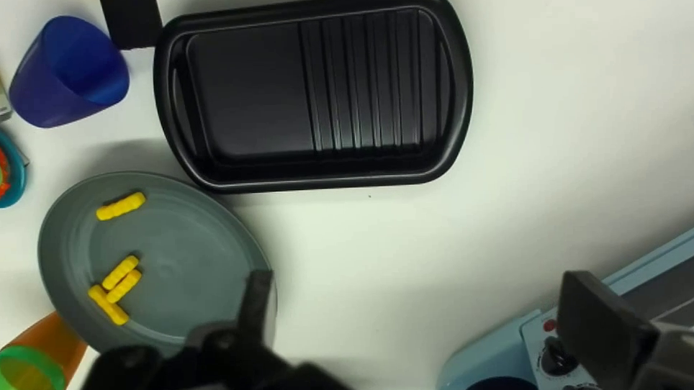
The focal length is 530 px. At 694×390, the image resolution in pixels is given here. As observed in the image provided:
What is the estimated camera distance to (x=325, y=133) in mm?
470

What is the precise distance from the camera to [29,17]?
0.45 metres

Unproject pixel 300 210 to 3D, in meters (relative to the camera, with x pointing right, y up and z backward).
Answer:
(-0.045, -0.015, -0.510)

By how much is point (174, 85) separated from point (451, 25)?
0.23 metres

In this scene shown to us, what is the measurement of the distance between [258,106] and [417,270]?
222 millimetres

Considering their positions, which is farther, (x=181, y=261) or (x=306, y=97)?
(x=181, y=261)

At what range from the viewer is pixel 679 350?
0.378 feet

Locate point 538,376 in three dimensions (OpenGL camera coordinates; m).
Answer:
(0.162, -0.155, -0.454)

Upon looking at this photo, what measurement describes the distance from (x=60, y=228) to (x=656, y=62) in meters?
0.55

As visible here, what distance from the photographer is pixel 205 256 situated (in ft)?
1.76

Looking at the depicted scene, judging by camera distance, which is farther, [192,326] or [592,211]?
[192,326]

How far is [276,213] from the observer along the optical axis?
20.25 inches

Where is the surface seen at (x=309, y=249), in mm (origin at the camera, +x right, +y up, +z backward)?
(-39, -55, -529)

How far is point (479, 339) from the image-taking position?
547mm

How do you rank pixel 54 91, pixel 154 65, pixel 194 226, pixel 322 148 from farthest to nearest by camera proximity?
pixel 194 226
pixel 322 148
pixel 154 65
pixel 54 91

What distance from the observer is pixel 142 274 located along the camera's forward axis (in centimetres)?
55.3

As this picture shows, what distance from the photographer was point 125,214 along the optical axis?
524mm

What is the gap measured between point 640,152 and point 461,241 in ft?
0.54

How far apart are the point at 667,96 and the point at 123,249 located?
20.29 inches

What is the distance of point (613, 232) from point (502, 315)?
0.427ft

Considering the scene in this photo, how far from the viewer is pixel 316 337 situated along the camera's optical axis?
576mm

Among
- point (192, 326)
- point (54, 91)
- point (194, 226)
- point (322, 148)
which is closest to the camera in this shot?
point (54, 91)

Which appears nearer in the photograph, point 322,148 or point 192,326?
point 322,148
